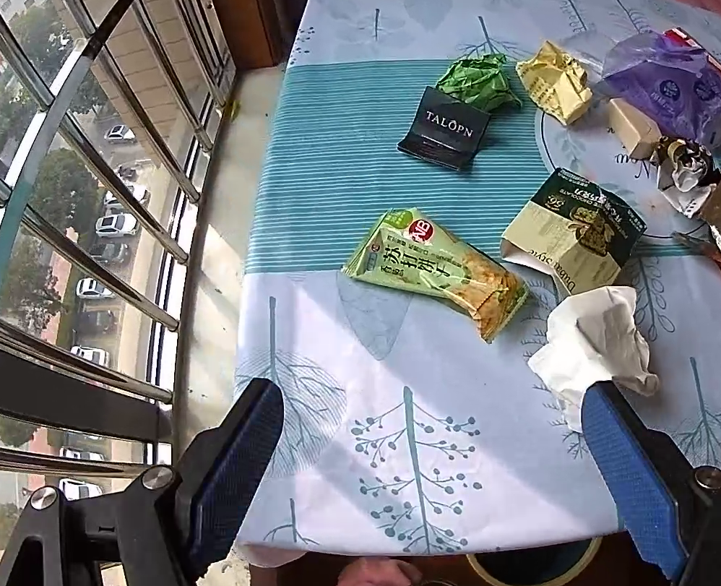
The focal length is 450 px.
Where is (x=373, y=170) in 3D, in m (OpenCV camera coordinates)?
(0.010, -0.104, 0.373)

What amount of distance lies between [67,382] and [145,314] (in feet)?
0.678

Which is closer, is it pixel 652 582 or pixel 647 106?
pixel 647 106

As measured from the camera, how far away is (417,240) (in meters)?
0.323

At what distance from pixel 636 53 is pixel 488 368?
32.8 centimetres

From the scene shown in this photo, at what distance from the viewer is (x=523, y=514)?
10.27 inches

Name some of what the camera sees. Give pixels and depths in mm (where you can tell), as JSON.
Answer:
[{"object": "barred window", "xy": [14, 138]}, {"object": "blue leaf-print cloth", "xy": [411, 441], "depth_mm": 290}, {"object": "green cracker packet", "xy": [440, 275], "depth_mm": 314}, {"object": "crumpled white tissue", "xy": [598, 347], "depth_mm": 241}, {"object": "black card", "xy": [444, 132], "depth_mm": 357}, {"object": "green-and-cream box", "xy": [577, 232], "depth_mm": 282}]

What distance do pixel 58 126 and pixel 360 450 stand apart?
0.468m

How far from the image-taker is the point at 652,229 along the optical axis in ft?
1.054

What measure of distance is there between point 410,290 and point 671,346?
212mm

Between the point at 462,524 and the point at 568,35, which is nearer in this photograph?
the point at 462,524

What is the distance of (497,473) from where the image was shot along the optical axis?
0.900ft

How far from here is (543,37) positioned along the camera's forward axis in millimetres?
422

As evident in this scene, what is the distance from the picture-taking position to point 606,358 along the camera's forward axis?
23.8cm

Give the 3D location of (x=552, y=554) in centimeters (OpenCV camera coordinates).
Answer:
(33.0, 49.2, 66.3)

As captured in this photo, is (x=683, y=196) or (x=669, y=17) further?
(x=669, y=17)

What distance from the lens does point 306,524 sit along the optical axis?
0.278 m

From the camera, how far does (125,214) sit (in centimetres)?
58.8
